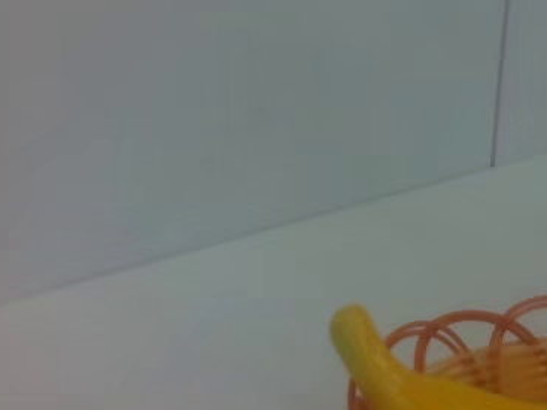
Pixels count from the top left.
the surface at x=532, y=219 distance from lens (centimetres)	55
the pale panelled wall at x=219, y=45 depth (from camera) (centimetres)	46
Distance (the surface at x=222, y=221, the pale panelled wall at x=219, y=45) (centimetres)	10
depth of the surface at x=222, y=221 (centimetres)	50
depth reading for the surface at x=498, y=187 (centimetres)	60
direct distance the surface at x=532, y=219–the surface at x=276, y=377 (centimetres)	24
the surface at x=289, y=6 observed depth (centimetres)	49
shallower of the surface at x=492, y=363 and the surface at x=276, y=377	surface at x=492, y=363
